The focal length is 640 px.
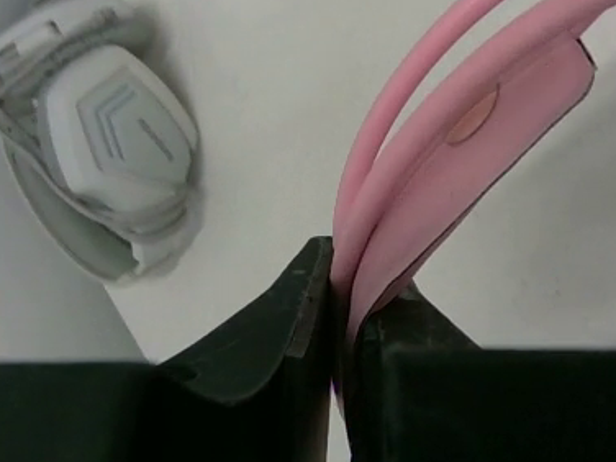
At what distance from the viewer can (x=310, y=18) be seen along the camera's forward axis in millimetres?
379

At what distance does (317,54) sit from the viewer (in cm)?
38.4

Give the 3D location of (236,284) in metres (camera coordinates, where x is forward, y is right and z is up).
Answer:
(0.494, -0.052, -0.039)

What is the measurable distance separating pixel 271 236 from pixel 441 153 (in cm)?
35.8

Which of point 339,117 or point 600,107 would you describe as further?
point 339,117

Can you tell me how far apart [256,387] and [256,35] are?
373mm

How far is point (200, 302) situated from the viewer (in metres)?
0.529

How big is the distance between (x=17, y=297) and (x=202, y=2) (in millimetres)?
392

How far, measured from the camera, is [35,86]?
0.431 meters

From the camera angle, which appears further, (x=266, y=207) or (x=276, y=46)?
(x=266, y=207)

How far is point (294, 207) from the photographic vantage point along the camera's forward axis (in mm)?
432

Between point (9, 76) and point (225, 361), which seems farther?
point (9, 76)

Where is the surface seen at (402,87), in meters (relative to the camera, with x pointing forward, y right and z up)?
(0.130, 0.020, 0.030)

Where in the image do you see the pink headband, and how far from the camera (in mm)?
(503, 92), 96 mm

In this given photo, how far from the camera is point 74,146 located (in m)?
0.406

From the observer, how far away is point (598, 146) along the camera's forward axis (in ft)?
0.950

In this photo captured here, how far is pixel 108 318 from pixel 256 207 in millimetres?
319

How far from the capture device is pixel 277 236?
0.450 m
